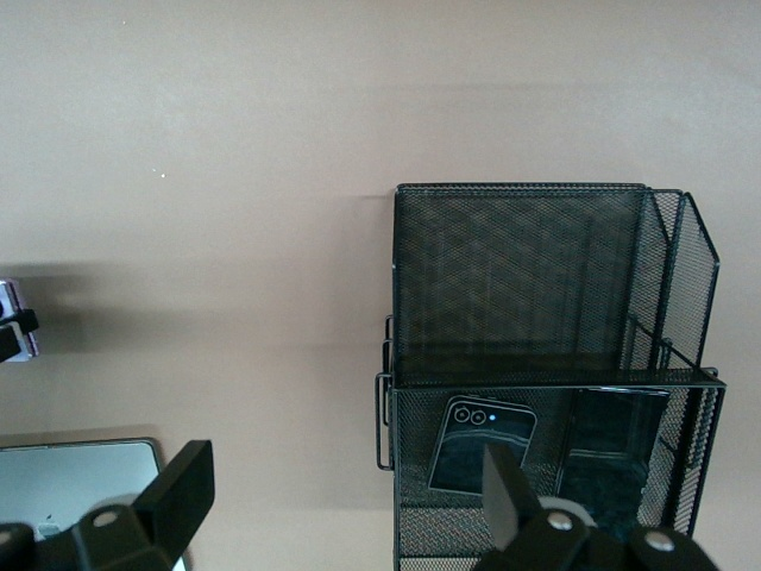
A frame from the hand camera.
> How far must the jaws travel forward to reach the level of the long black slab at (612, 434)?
7.6 inches
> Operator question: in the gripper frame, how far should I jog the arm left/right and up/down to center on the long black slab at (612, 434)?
Right by 7.8 inches, then down by 3.2 inches
